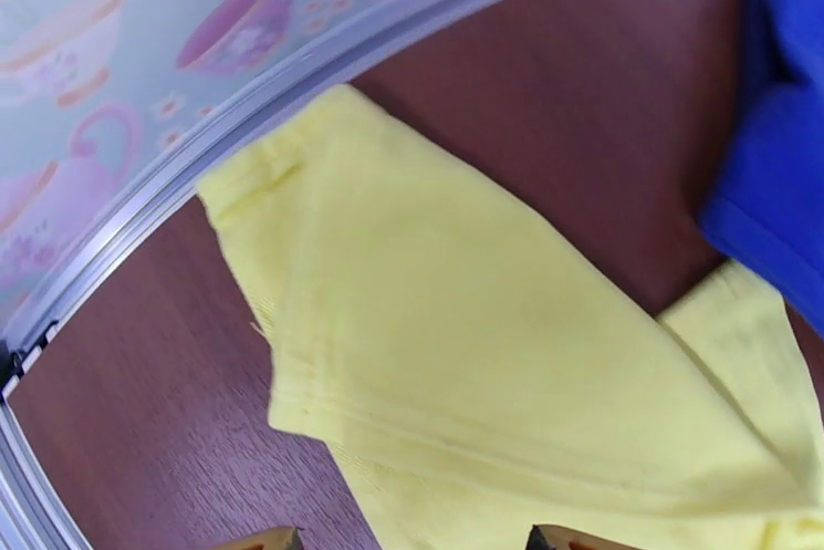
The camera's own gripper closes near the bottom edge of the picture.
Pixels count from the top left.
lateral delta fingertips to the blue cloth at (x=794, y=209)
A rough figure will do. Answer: Right 145 millimeters
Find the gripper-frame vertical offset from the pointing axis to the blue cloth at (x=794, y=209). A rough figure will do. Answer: Up 60 millimeters
